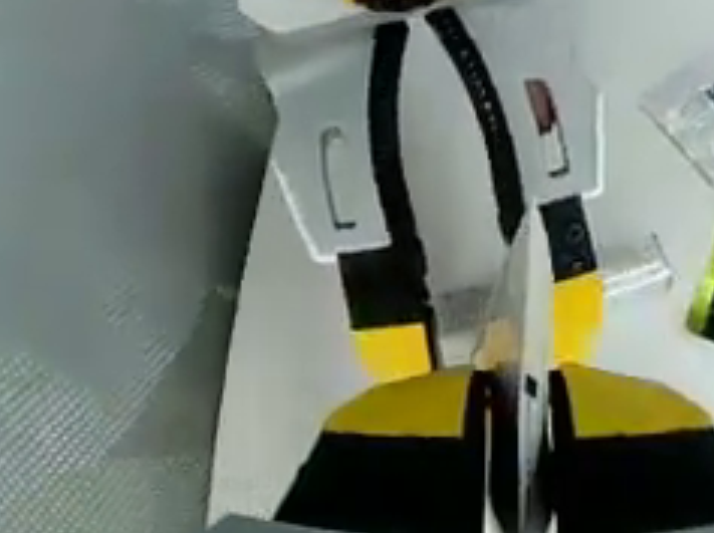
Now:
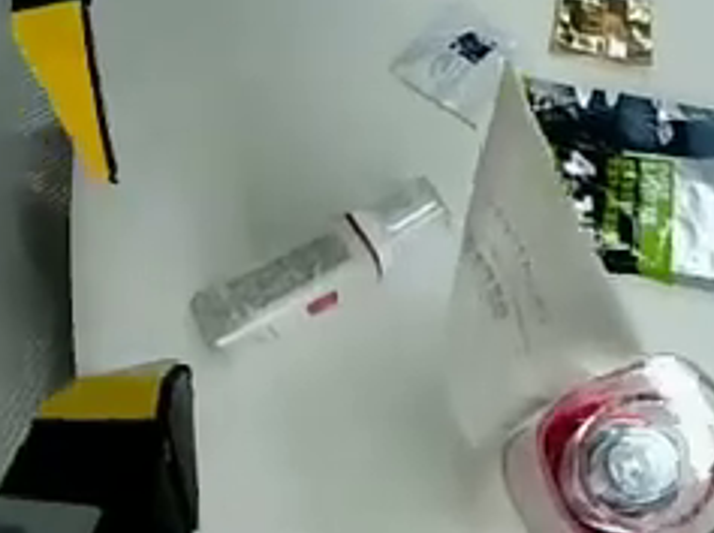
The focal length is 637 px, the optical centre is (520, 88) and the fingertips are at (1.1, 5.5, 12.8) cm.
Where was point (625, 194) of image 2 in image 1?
out of view
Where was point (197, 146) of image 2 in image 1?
[425, 136]
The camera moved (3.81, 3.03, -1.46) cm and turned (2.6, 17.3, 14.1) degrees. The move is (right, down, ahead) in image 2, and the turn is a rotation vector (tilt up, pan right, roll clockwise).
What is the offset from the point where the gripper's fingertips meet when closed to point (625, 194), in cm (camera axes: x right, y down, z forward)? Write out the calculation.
Same point in image 1: out of view, so can't triangulate
Depth by eye ≈ 32.3 cm
Right of the camera = (x - centre x) × depth / focal length = (625 - 520) × 32.3 / 637 = 5.3 cm
Down from the camera = (y - centre y) × depth / focal length = (194 - 88) × 32.3 / 637 = 5.4 cm
Offset = (right, down, depth) - fingertips = (5.3, 5.4, 32.3) - (1.1, 5.5, 12.8) = (4.2, -0.1, 19.5) cm
Would the fingertips close on that exact spot? no
